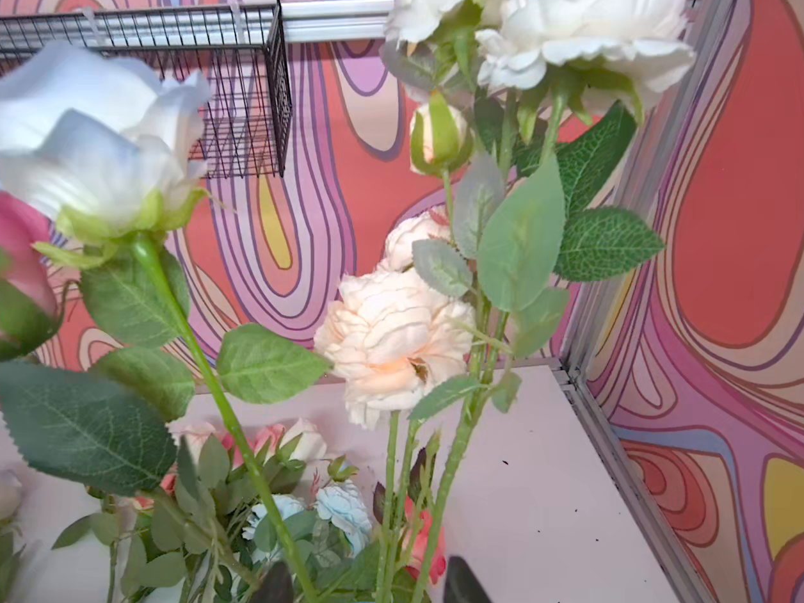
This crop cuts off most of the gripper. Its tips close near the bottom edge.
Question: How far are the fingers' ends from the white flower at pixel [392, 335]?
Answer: The white flower at pixel [392, 335] lies roughly 3.6 inches from the fingertips.

